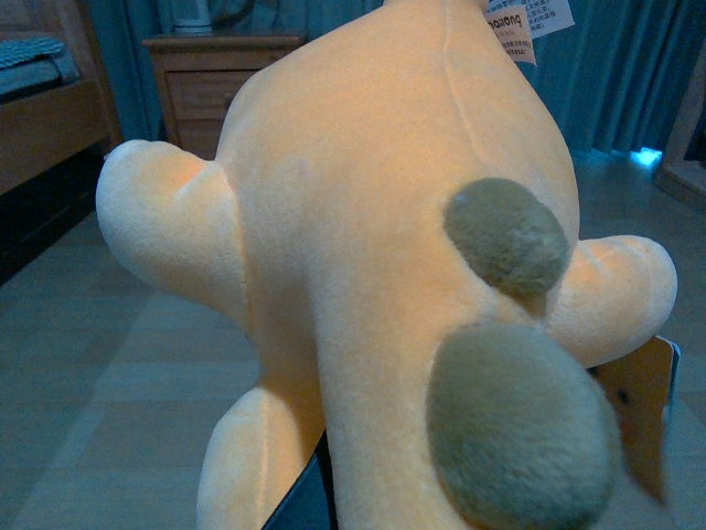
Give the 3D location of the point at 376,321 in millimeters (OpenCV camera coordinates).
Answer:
(3, 8, 65)

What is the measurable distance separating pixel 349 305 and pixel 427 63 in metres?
0.065

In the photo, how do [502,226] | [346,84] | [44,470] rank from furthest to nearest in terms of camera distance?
[44,470] > [346,84] > [502,226]

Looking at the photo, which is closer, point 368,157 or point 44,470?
point 368,157

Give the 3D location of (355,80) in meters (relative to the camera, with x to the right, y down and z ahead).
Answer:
(0.001, -0.042, 0.097)

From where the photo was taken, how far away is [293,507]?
2.62 inches

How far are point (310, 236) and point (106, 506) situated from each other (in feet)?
2.410

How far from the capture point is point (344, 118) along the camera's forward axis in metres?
0.090

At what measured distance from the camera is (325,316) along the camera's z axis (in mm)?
74

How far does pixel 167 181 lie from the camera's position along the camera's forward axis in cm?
11.0

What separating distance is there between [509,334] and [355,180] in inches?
1.47

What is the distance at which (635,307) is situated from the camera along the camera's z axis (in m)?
0.123

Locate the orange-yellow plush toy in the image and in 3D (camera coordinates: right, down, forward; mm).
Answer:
(375, 254), at (3, -2, 68)

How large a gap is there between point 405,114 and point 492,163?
2.0 cm

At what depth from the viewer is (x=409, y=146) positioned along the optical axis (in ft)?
0.260

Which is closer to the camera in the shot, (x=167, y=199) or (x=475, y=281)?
(x=475, y=281)

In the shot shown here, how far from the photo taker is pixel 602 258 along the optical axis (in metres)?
0.123

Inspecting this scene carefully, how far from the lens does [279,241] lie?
0.304 ft
